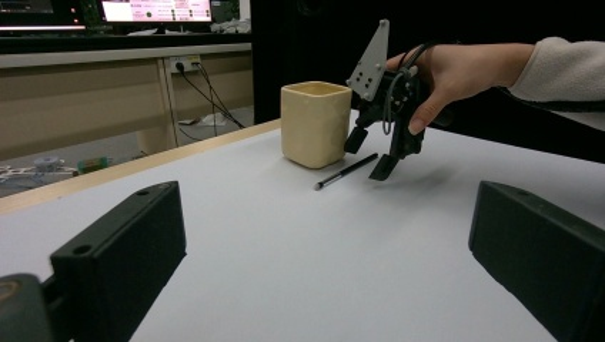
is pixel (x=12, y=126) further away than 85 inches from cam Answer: No.
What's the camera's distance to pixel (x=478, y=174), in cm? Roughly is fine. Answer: 47 centimetres.
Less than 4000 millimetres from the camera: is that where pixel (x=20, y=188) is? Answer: Yes.
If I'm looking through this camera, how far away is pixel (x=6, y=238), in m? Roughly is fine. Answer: 0.30 metres.
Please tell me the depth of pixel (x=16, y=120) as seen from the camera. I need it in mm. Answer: 1133 millimetres.
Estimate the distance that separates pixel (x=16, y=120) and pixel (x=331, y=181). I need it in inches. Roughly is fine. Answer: 52 inches.
